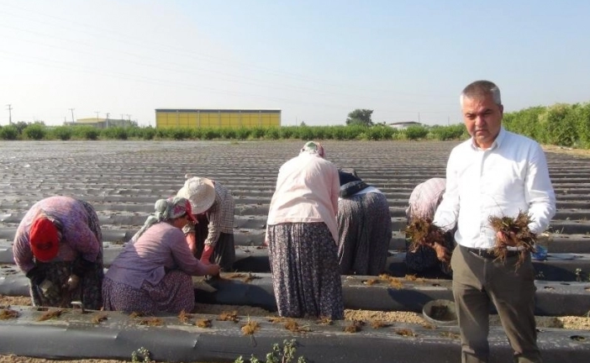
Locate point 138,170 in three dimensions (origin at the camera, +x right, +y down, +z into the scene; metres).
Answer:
(-3.35, -0.22, 10.52)

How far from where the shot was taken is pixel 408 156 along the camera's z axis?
14.4 metres

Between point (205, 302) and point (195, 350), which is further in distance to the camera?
point (205, 302)

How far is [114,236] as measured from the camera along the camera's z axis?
4946 millimetres

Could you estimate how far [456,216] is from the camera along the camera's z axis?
2.18 metres

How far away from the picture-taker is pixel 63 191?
25.2 ft

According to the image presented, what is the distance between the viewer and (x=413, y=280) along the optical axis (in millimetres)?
3347

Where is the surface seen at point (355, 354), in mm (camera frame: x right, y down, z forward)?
(288, 829, 2359)

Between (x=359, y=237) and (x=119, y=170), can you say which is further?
(x=119, y=170)

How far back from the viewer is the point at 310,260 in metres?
2.71

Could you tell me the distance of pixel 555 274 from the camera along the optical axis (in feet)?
11.9

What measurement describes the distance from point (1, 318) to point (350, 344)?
192 centimetres

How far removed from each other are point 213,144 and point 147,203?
67.7 feet

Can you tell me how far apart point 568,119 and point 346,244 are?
18.7 m

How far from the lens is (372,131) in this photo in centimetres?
3315

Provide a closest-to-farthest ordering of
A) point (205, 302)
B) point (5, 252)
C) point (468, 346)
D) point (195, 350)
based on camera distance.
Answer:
1. point (468, 346)
2. point (195, 350)
3. point (205, 302)
4. point (5, 252)

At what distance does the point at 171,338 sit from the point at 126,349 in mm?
233

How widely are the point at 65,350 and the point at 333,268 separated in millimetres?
1459

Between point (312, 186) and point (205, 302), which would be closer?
point (312, 186)

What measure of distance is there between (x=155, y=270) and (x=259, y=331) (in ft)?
2.61

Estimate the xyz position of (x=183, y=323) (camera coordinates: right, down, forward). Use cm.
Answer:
(-60, 76, 264)

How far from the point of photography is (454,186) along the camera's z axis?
2.19 meters

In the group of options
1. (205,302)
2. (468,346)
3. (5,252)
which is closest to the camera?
(468,346)
